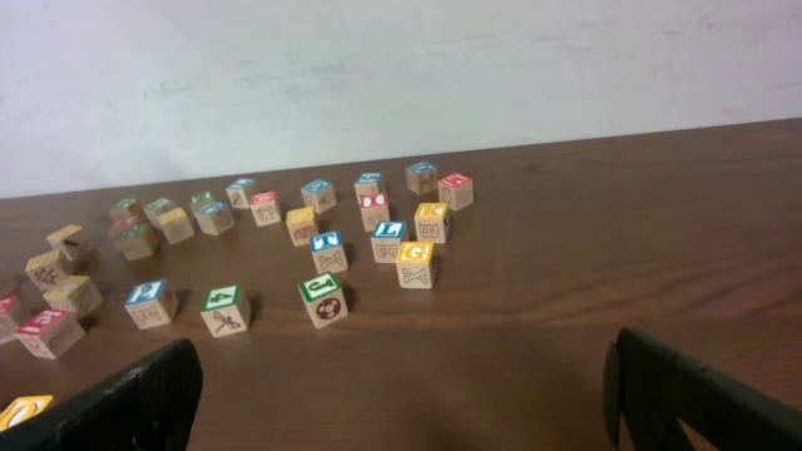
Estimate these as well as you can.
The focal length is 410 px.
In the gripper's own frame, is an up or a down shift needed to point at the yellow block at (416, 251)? down
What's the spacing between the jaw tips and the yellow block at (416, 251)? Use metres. 0.261 meters
